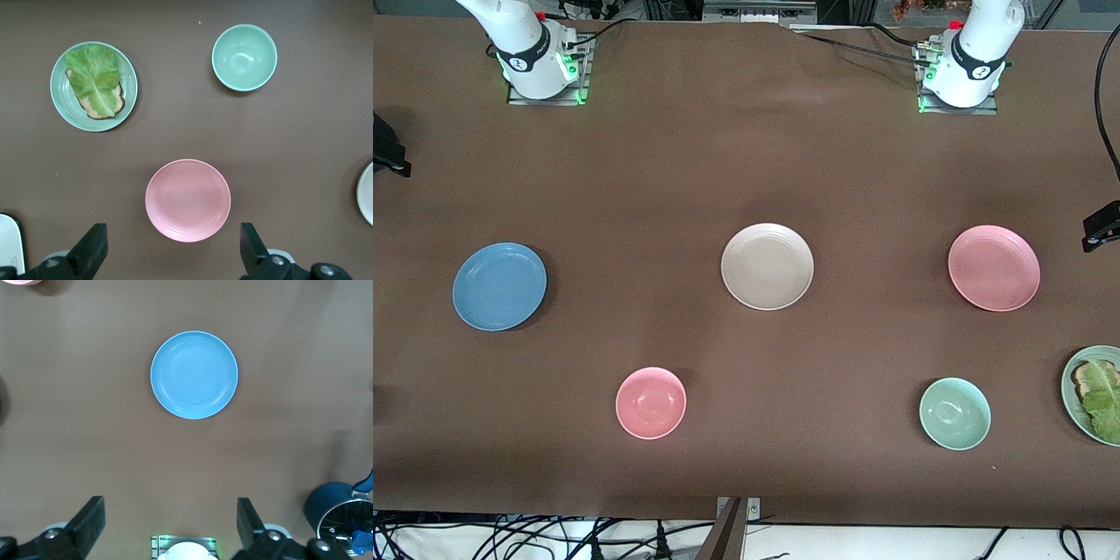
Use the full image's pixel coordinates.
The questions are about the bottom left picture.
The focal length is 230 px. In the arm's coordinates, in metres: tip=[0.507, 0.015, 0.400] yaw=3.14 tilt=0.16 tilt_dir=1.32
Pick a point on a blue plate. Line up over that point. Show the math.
Blue plate: at (194, 374)
Going straight down, the gripper lands at: (188, 401)
Error right in the picture ≈ 0.015 m
Error up in the picture ≈ 0.062 m
Picture right, in the arm's axes = (cos(yaw), sin(yaw)) = (cos(3.14), sin(3.14)) = (-1.000, 0.002)
Picture up, in the arm's axes = (-sin(yaw), cos(yaw)) = (-0.002, -1.000)
Move = error right * picture right + error up * picture up = 0.015 * (-1.000, 0.002) + 0.062 * (-0.002, -1.000) = (-0.015, -0.062) m
New position = tip + move = (0.507, 0.015) + (-0.015, -0.062) = (0.492, -0.047) m
Length of the move = sqrt((-0.015)^2 + (-0.062)^2) = 0.064 m
Lined up to begin with (within 0.02 m)? 0.064 >= 0.02, so no
